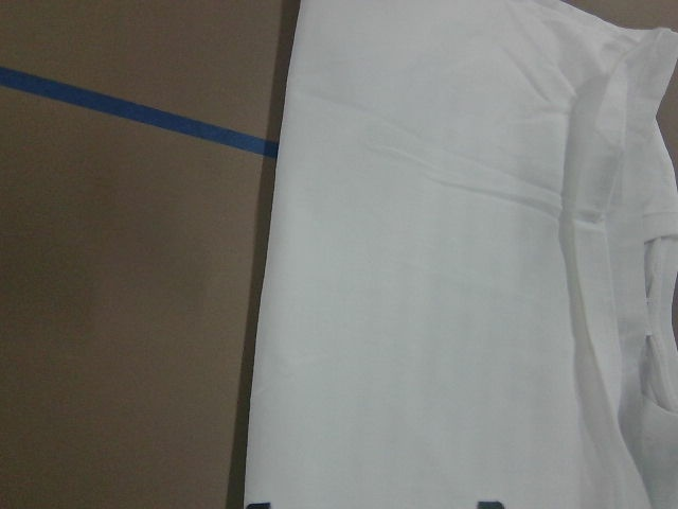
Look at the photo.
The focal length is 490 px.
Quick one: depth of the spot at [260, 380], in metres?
0.275 m
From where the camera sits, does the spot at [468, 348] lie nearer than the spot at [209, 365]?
no
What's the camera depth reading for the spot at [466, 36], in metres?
0.366 m
